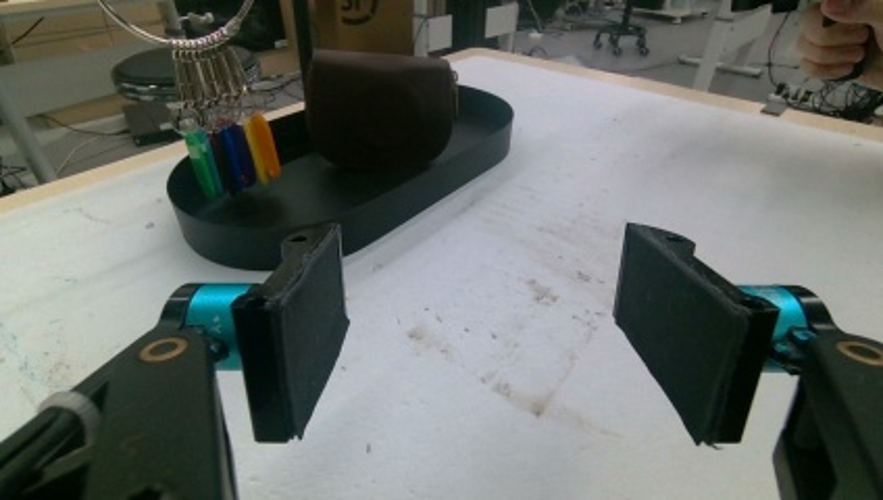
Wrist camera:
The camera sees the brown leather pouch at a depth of 32 cm.
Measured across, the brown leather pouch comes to 11 cm.
